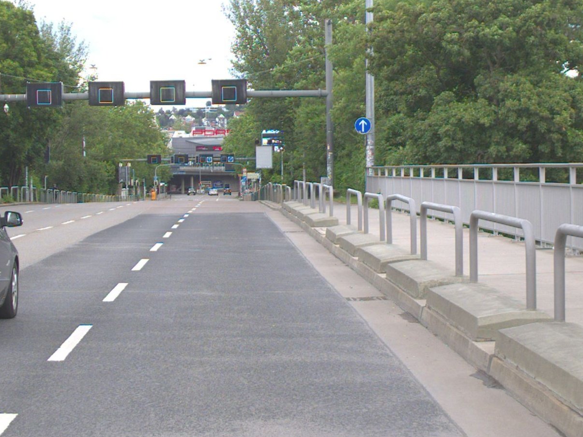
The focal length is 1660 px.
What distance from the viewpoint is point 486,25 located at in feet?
167

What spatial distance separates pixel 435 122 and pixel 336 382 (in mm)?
42120

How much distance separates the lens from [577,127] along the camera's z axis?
160 ft

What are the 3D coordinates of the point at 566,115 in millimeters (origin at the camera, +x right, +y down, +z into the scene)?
(8144, -3032, 49271)

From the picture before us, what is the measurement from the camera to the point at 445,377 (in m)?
12.2

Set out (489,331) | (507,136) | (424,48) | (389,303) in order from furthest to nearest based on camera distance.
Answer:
1. (424,48)
2. (507,136)
3. (389,303)
4. (489,331)

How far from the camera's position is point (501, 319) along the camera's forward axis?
42.3 ft

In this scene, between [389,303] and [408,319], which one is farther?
[389,303]

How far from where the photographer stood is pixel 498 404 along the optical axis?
1073cm

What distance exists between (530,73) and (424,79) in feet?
12.9

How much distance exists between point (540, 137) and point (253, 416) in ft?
137

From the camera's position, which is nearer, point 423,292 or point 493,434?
point 493,434

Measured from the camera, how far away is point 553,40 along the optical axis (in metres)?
50.4

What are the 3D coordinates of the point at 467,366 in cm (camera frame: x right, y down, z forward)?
(135, 113, 1283)

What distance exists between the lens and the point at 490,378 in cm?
1211

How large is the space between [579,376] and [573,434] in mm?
518

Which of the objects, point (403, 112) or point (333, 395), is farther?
point (403, 112)

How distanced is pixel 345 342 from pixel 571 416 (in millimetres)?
5157

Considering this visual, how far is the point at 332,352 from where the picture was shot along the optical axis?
14.0 meters

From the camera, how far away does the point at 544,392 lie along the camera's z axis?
409 inches

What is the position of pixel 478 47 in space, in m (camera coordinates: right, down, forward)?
(6.15, -5.58, 54.68)

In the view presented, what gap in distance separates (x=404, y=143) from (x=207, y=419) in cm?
5316

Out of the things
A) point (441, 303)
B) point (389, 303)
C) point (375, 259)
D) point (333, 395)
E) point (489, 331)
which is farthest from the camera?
point (375, 259)
